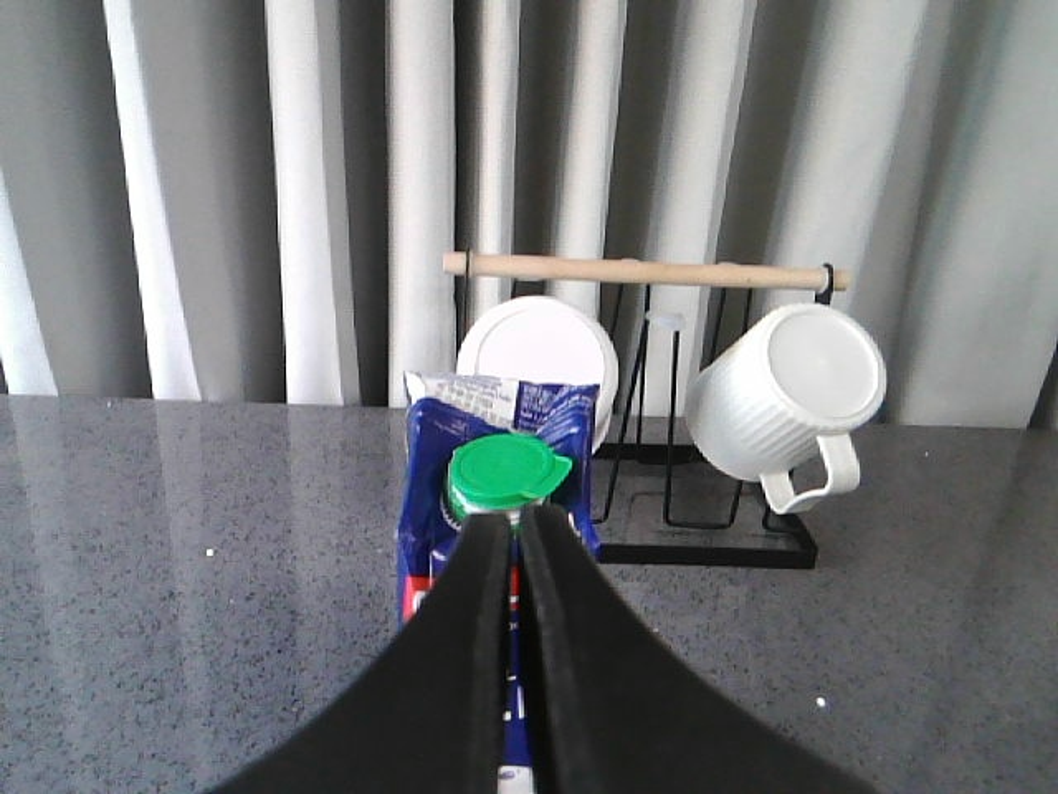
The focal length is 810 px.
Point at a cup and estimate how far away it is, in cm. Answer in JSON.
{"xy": [781, 401], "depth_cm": 41.8}
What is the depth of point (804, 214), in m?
0.632
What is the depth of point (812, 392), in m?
0.424
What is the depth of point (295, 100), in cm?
56.0
